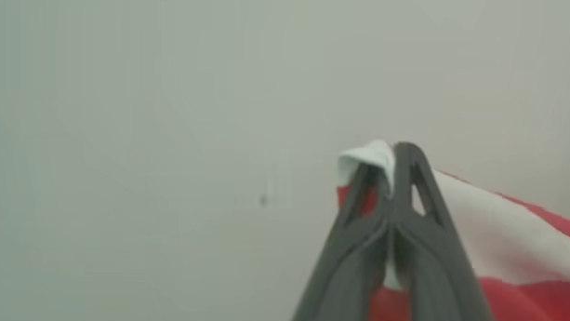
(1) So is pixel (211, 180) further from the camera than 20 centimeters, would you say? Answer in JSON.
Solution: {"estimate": true}
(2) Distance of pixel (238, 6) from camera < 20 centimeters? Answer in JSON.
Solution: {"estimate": false}
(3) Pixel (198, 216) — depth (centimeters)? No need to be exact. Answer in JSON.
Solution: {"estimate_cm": 36}
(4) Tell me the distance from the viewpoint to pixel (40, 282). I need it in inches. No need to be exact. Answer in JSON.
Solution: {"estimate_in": 14}
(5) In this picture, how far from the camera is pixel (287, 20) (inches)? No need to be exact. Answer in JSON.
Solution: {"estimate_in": 14}
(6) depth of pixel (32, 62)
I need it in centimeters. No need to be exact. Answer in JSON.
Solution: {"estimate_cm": 31}
